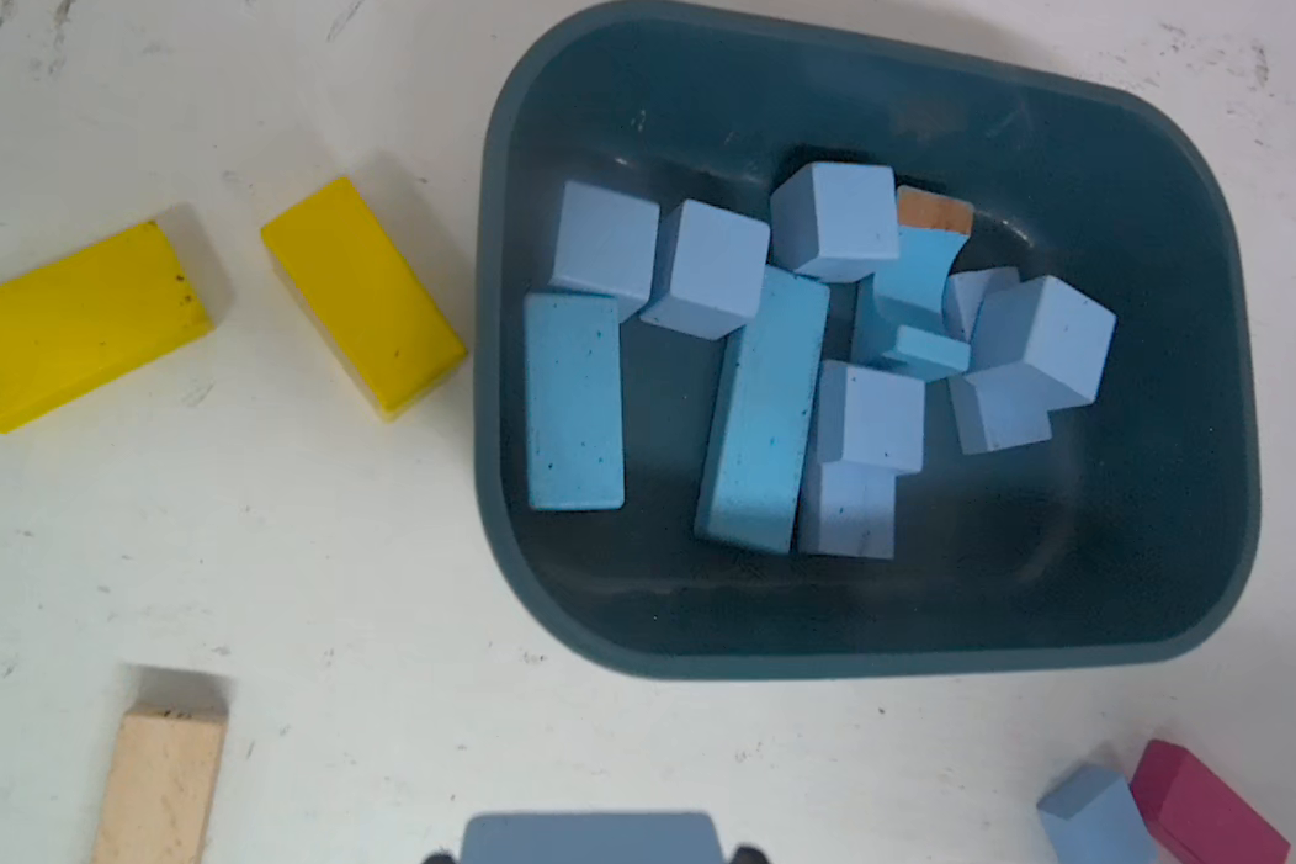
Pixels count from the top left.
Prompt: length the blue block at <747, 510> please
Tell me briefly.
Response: 86 mm end to end.

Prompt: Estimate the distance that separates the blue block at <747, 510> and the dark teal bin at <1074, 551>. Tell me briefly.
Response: Somewhere around 137 mm.

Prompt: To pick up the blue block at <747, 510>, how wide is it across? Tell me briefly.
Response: 31 mm, roughly.

